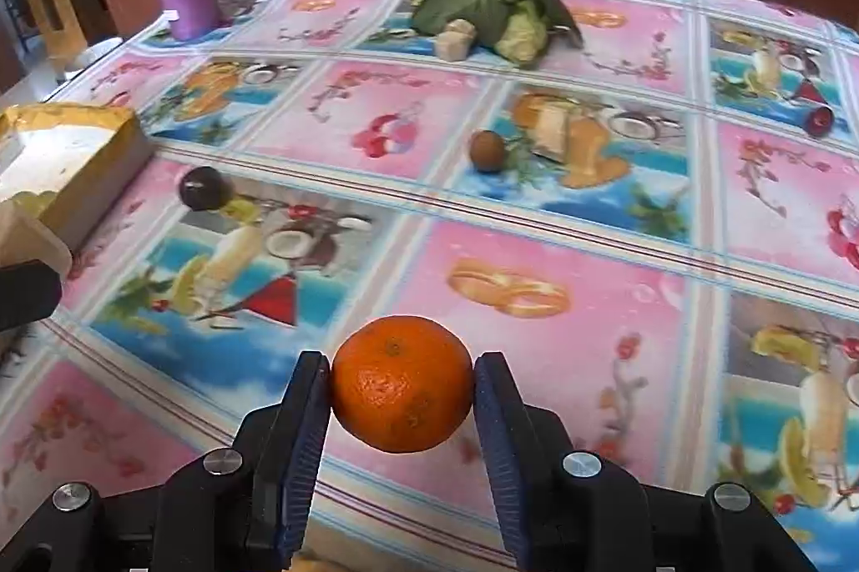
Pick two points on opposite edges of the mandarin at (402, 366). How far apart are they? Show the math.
Actual span: about 3.3 cm
Edges: (402, 315), (402, 454)
Apparent span = 454 - 315 = 139 px
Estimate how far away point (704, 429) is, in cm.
15.6
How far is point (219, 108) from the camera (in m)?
0.369
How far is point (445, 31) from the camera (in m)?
0.395
